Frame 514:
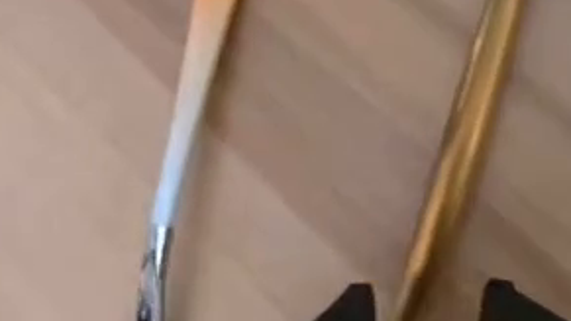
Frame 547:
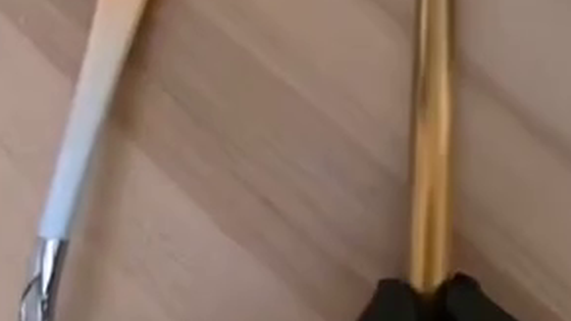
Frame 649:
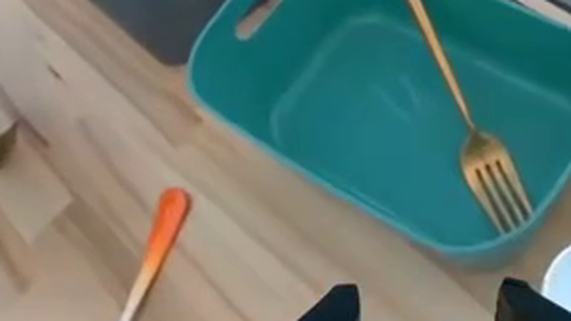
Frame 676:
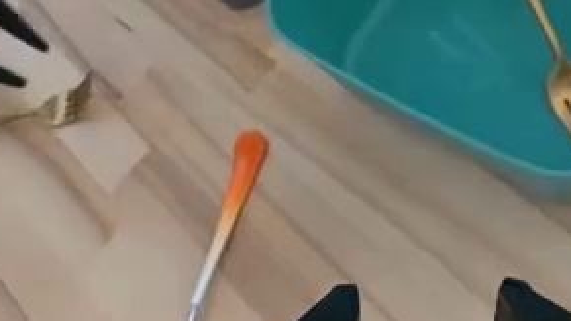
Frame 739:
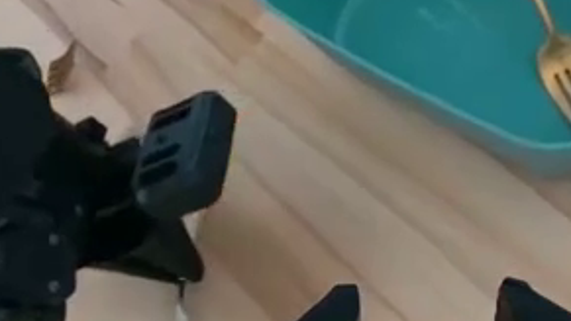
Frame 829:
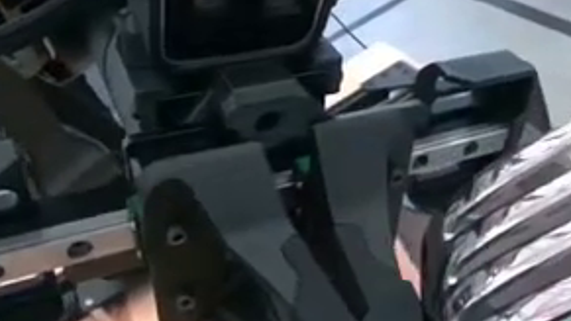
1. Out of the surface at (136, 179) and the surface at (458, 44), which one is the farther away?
the surface at (458, 44)
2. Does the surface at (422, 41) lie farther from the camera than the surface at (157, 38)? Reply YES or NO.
YES
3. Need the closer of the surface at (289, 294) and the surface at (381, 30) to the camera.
the surface at (289, 294)
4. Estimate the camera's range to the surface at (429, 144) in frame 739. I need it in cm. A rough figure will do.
34 centimetres
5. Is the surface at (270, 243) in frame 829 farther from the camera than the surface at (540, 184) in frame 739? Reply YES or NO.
NO
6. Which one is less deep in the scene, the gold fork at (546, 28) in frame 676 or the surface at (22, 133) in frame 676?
the gold fork at (546, 28) in frame 676
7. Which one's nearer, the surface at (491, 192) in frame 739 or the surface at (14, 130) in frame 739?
the surface at (14, 130) in frame 739
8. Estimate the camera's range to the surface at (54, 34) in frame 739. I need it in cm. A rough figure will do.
50 centimetres
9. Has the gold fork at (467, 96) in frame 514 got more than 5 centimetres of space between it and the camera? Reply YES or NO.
YES
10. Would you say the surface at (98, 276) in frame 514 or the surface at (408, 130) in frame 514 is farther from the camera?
the surface at (98, 276) in frame 514
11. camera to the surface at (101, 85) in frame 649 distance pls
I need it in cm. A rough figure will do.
48 centimetres
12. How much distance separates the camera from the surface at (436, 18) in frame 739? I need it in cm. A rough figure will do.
37 centimetres
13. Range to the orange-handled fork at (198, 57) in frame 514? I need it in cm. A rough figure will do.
15 centimetres
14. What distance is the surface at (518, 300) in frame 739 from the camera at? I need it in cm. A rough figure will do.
9 centimetres
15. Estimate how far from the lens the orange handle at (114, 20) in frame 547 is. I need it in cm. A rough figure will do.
11 centimetres
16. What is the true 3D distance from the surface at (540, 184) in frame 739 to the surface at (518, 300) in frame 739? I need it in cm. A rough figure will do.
24 centimetres
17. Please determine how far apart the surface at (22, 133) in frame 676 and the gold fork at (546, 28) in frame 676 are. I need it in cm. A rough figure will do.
37 centimetres
